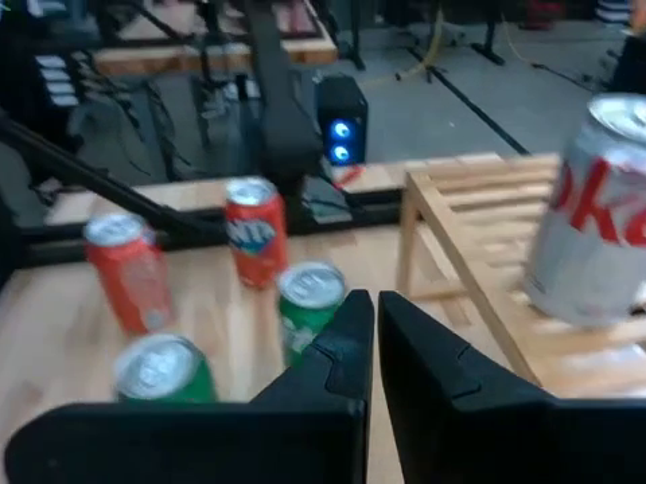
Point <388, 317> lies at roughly 9 cm from the camera.
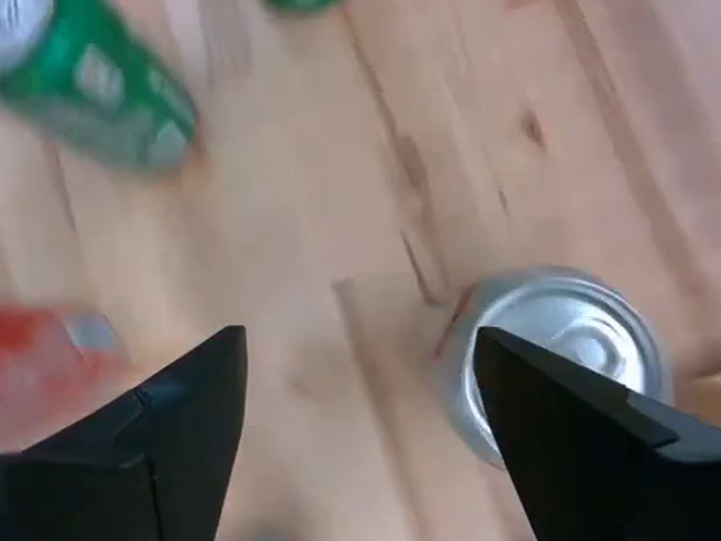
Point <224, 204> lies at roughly 27 cm from the camera.
